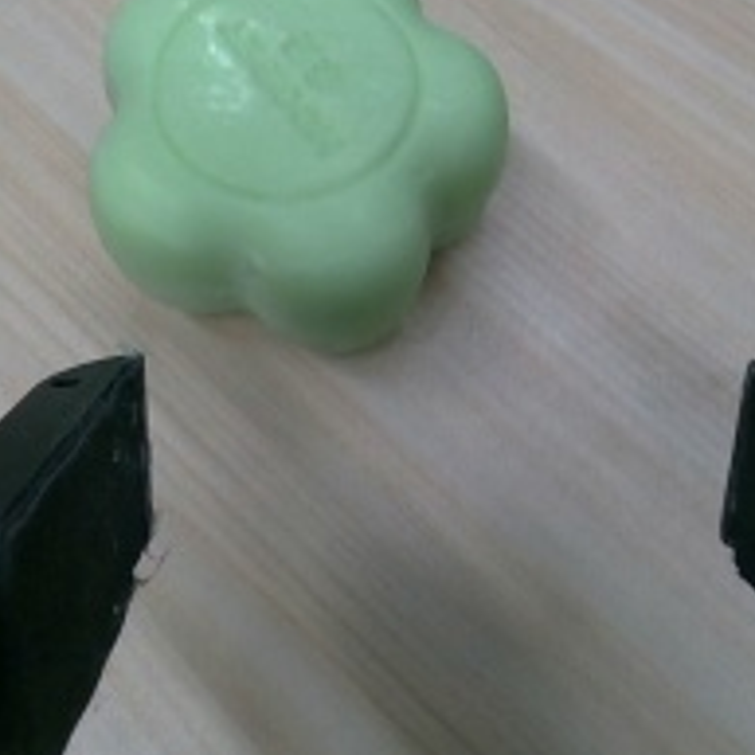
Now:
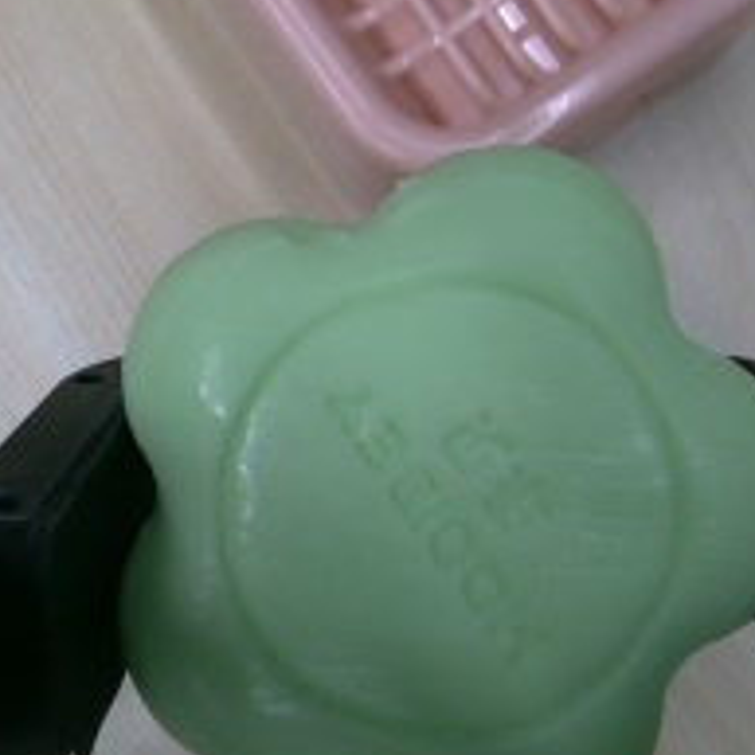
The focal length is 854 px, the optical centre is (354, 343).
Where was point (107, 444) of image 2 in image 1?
on the gripper
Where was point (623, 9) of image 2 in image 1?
out of view
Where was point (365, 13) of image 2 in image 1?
out of view
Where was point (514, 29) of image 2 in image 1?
out of view
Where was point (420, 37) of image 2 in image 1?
out of view
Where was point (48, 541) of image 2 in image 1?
on the gripper
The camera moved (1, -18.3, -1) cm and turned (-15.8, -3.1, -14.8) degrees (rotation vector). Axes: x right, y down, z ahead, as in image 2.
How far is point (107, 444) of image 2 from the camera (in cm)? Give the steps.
In image 1: it moves with the camera, so can't triangulate
Depth by eye ≈ 7.7 cm
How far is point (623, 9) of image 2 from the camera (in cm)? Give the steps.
In image 1: out of view, so can't triangulate
Depth by eye ≈ 14.5 cm
